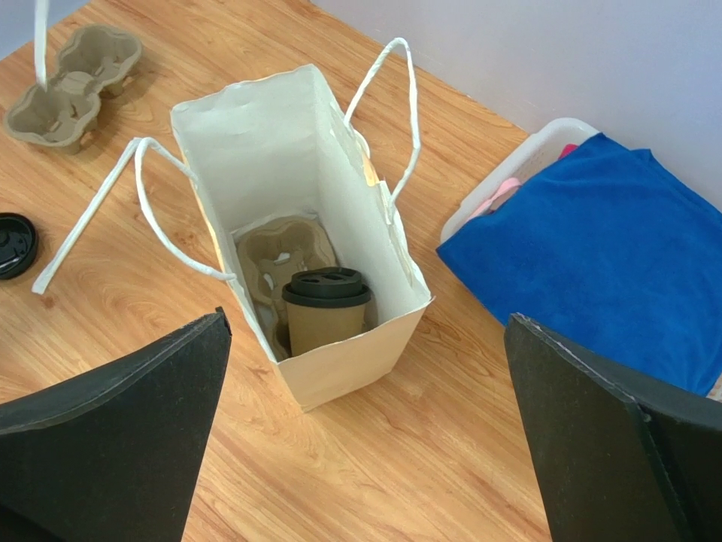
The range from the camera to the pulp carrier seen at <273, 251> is 0.592 m.
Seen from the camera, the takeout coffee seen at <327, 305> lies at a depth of 0.457 m.
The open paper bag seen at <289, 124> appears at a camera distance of 0.432 m.
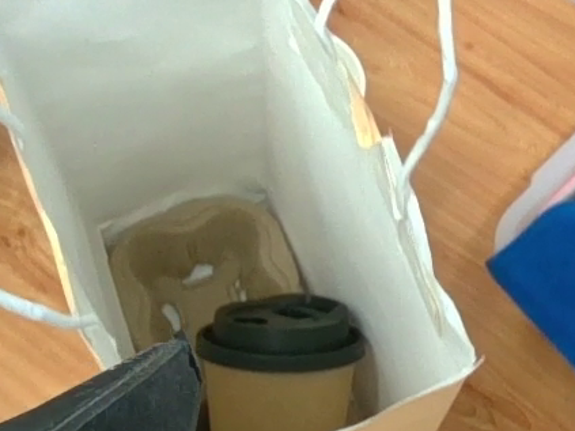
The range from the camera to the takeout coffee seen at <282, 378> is 0.440 m.
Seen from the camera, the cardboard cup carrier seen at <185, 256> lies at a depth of 0.583 m.
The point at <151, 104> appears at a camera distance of 0.464 m.
